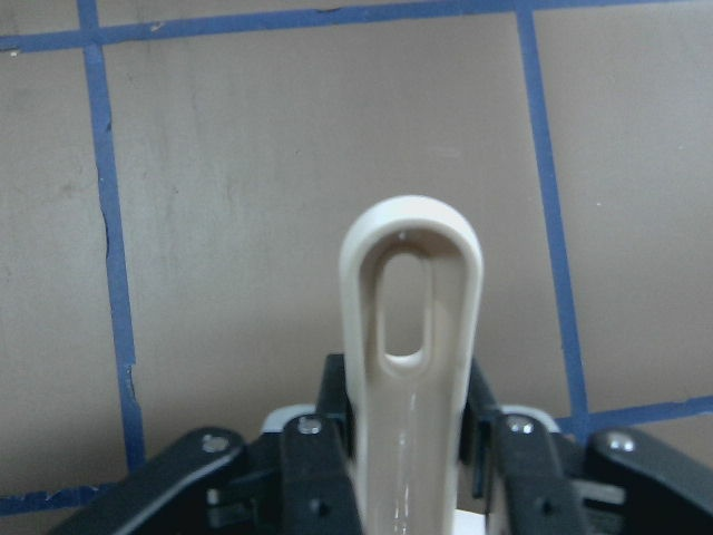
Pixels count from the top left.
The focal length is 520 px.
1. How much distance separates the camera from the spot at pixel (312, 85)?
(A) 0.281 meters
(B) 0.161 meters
A
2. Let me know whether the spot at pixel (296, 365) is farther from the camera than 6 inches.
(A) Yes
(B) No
A
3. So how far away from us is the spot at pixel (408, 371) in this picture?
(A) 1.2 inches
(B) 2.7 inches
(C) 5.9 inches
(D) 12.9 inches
C
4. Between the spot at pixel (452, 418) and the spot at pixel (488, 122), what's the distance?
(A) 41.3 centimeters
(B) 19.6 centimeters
B
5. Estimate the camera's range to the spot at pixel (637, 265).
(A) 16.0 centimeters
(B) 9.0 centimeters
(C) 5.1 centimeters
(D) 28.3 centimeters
D
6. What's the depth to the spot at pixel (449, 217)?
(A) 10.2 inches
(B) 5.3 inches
B
